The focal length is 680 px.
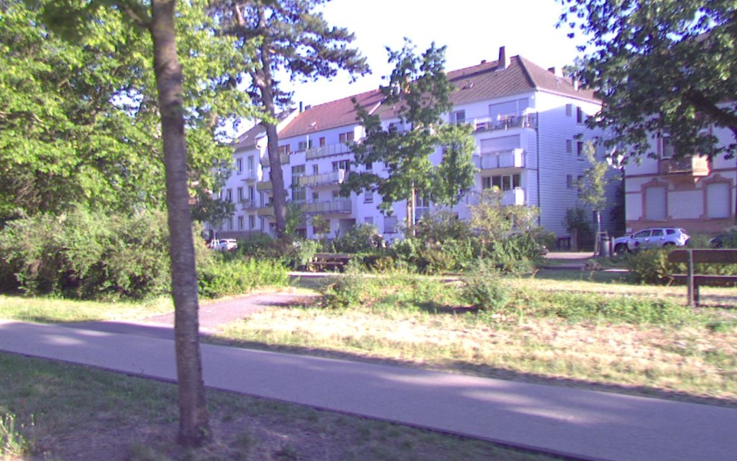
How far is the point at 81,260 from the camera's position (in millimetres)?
13834

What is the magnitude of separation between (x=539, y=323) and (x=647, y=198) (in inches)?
1603

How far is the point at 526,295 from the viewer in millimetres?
10346

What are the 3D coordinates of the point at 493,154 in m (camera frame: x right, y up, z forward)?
(9.54, 5.72, 53.76)

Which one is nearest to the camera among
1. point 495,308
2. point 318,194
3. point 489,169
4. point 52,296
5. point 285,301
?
point 495,308

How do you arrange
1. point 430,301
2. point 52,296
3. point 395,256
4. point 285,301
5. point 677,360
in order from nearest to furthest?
point 677,360 < point 430,301 < point 285,301 < point 52,296 < point 395,256

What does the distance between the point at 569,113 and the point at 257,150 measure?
3447 cm

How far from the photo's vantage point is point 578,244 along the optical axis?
49.4 meters

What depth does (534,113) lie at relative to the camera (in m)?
52.7

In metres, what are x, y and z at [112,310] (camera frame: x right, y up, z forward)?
(-5.14, -1.56, 13.23)

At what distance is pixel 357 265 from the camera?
10994mm

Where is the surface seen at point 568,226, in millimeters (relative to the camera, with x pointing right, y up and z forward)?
(14254, 305, 50771)

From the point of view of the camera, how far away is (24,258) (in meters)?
14.8

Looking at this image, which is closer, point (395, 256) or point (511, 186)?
point (395, 256)

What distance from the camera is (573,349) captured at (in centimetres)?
765

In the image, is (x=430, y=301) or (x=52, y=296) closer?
(x=430, y=301)

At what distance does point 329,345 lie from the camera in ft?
28.8

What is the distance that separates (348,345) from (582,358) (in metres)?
2.84

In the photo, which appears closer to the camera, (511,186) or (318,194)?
(511,186)

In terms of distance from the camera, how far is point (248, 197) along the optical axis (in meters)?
77.8

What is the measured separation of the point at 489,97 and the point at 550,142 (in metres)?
5.89

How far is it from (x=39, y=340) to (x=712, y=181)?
42976 millimetres

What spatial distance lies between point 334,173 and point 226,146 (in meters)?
46.8
